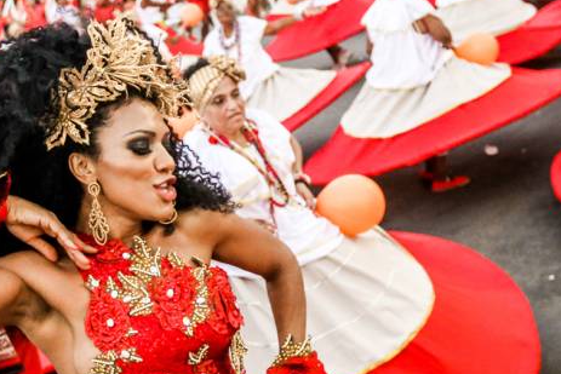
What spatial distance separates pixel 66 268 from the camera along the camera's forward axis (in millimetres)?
2093

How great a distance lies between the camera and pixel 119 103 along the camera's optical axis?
7.03ft

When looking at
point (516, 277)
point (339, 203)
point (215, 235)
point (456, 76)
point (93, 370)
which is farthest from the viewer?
point (456, 76)

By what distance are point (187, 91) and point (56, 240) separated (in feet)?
1.90

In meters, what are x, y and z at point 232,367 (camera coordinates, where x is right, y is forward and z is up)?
(-0.13, 2.18, -0.50)

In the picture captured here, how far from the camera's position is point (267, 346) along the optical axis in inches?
148

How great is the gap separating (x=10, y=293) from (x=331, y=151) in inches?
223

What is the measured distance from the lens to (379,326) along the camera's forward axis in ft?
12.7

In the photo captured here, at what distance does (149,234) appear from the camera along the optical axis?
222 centimetres

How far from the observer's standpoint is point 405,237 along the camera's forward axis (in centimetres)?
521

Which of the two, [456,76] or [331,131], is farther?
[331,131]

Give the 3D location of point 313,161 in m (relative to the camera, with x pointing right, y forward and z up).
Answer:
(0.32, 7.62, 0.25)

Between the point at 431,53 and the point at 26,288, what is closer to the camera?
the point at 26,288

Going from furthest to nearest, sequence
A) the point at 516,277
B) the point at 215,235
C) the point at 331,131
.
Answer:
1. the point at 331,131
2. the point at 516,277
3. the point at 215,235

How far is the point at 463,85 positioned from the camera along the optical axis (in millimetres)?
6842

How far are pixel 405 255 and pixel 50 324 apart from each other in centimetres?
266

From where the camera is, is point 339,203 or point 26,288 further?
point 339,203

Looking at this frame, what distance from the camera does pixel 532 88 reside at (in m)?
6.67

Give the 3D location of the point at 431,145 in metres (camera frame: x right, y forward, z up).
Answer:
(1.29, 6.60, 0.35)

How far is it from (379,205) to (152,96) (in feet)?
7.21

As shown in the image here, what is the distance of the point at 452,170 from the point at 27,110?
6.04m

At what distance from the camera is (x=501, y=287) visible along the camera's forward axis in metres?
4.56

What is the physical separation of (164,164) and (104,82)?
256 millimetres
